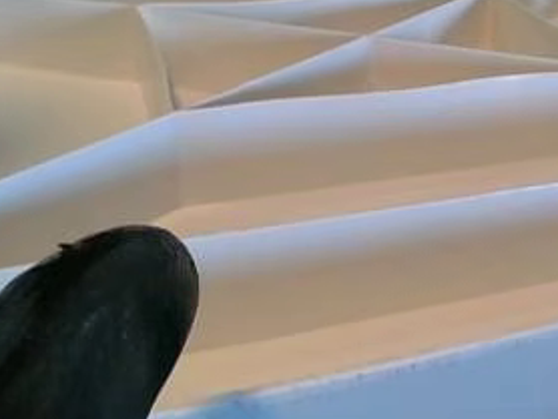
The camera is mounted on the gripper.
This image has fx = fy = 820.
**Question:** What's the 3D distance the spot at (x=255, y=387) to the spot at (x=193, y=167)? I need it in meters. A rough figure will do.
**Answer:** 0.09 meters

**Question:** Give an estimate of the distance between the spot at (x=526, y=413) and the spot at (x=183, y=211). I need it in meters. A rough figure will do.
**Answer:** 0.10 meters

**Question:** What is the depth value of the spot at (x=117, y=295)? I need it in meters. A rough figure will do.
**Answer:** 0.08 meters

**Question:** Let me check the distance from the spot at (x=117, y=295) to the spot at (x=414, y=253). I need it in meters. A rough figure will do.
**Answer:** 0.10 meters

